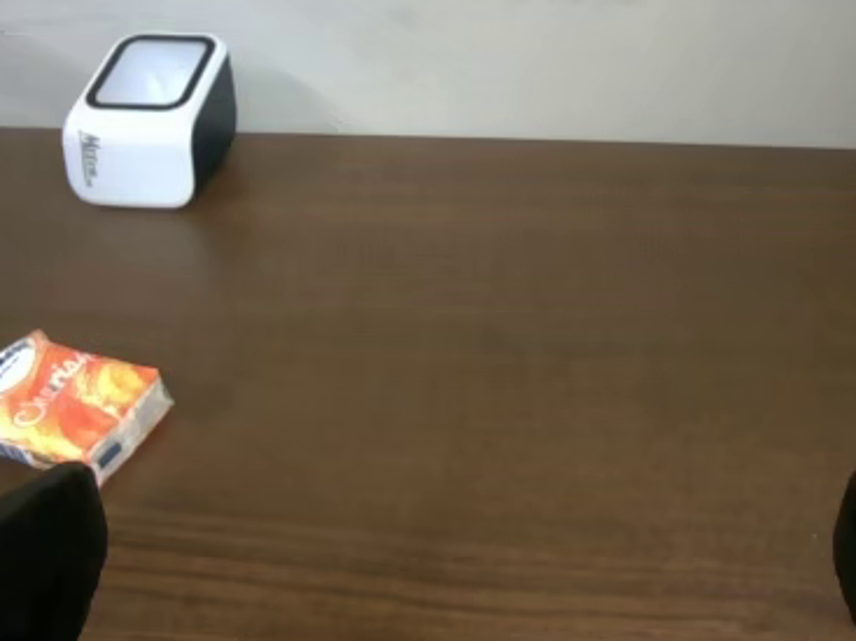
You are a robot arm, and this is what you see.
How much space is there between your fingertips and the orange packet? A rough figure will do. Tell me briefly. Estimated at 276 mm.
